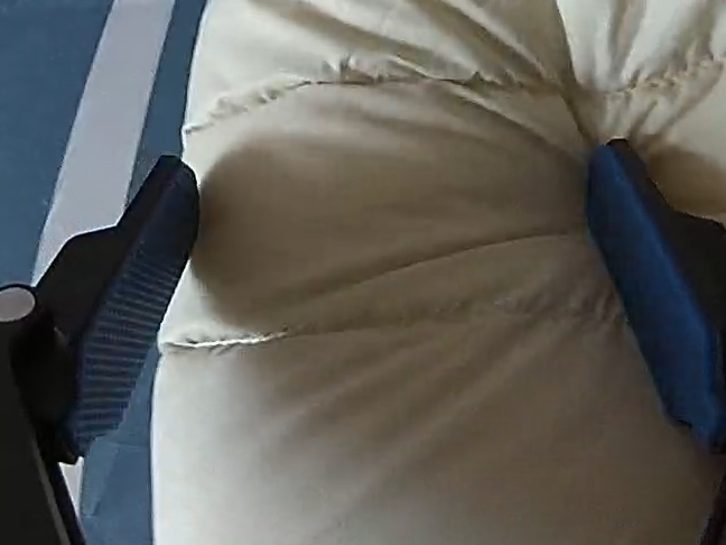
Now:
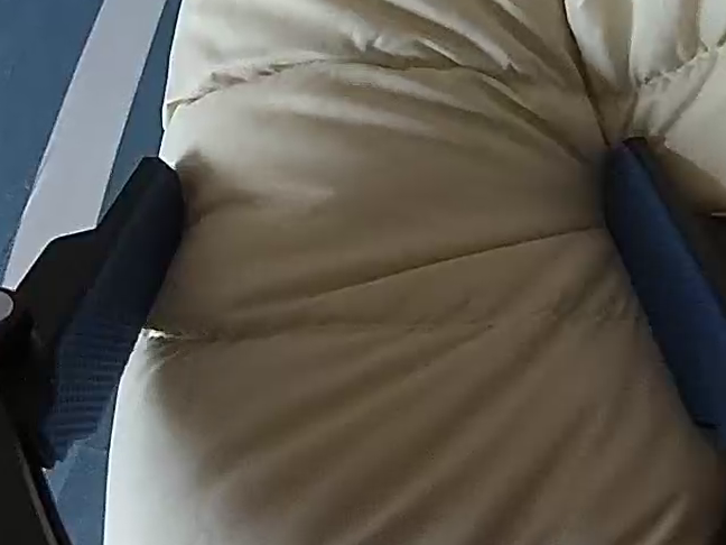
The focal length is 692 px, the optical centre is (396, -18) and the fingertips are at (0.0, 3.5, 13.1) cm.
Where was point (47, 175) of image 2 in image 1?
[63, 193]
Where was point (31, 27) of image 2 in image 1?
[34, 46]
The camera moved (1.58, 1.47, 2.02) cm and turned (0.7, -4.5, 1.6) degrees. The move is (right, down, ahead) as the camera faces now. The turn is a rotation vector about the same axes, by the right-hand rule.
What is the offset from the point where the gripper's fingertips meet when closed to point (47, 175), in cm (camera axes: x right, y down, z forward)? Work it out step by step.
Match in image 1: (63, 193)
Lens distortion: noticeable, but triangulation still works here
Without the rotation = (63, 193) rotated by (-0.7, 4.5, -1.6) degrees = (132, 203)
Parallax in x = 132 - 47 = 85 px
Pixels from centre = 132 - 396 = -264 px
Depth = (focal length * move right - pixels from centre * move ahead) / parallax = (692 * 1.58 - (-264) * 2.02) / 85 = (1093.36 - (-533.28)) / 85 = 1626.64 / 85 = 19.1 cm
Right of the camera: about -10.9 cm
Down from the camera: about 6.0 cm
From the fingertips = (right, down, depth) - fingertips = (-10.9, 6.0, 19.1) - (0.0, 3.5, 13.1) = (-10.9, 2.5, 6.0) cm
Is that point where the fingertips would close? no
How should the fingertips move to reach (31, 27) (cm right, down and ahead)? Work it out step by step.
Match in image 1: (34, 46)
Lens distortion: noticeable, but triangulation still works here
Without the rotation = (34, 46) rotated by (-0.7, 4.5, -1.6) degrees = (102, 61)
Parallax in x = 102 - 31 = 71 px
Pixels from centre = 102 - 396 = -294 px
Depth = (focal length * move right - pixels from centre * move ahead) / parallax = (692 * 1.58 - (-294) * 2.02) / 71 = (1093.36 - (-593.88)) / 71 = 1687.24 / 71 = 23.8 cm
Right of the camera: about -14.0 cm
Down from the camera: about 1.7 cm
From the fingertips = (right, down, depth) - fingertips = (-14.0, 1.7, 23.8) - (0.0, 3.5, 13.1) = (-14.0, -1.8, 10.7) cm
Is that point where the fingertips would close? no
